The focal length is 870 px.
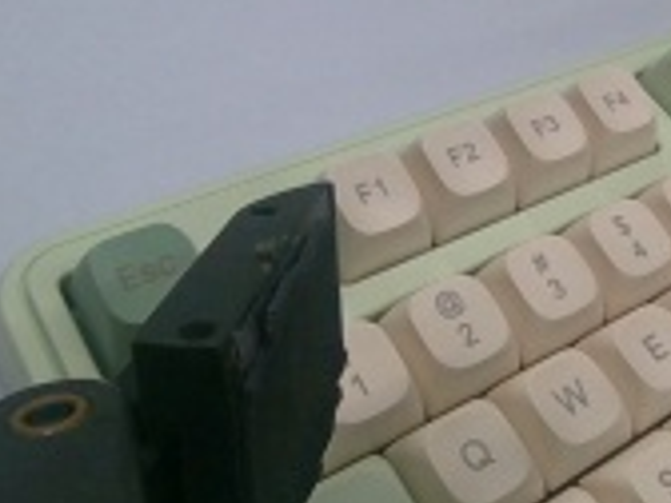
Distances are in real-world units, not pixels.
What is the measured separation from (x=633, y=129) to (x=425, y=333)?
0.211ft

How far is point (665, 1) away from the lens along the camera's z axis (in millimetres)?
258

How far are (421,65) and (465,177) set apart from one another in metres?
0.086

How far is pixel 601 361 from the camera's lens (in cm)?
13.6

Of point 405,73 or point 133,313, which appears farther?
point 405,73

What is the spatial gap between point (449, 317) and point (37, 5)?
0.148 meters

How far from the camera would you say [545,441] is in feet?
0.414

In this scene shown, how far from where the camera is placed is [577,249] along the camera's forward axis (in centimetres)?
14.6

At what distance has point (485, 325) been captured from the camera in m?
0.133

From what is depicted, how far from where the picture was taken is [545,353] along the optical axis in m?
0.137

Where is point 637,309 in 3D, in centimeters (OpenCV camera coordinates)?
(5.3, 1.0, 14.6)

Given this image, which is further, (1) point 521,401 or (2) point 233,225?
(1) point 521,401

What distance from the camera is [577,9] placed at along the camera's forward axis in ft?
0.819

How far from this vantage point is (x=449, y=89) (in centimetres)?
22.2

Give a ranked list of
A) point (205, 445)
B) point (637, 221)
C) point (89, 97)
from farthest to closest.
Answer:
1. point (89, 97)
2. point (637, 221)
3. point (205, 445)

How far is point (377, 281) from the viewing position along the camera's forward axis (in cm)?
14.4

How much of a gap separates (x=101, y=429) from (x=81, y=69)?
0.161 metres

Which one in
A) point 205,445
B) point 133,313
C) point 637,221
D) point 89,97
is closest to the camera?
point 205,445

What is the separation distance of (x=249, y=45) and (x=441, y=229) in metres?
0.098

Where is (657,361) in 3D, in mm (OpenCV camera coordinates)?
(52, 18, 134)

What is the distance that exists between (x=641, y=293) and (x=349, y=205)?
52mm

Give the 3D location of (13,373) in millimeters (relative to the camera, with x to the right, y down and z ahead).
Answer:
(-51, 20, 154)

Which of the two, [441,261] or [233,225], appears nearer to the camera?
[233,225]
